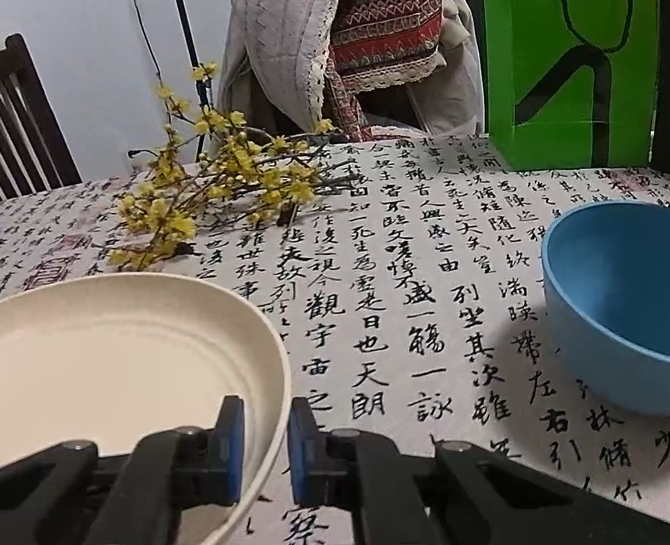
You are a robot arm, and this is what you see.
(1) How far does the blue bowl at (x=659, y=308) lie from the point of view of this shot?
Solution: About 303 millimetres
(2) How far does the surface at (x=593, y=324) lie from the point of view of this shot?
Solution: About 217 millimetres
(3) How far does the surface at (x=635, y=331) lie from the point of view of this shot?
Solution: About 306 millimetres
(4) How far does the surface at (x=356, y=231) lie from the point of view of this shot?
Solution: About 453 millimetres
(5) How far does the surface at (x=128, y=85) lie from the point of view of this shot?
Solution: About 1612 millimetres
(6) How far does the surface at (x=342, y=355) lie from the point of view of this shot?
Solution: About 328 millimetres
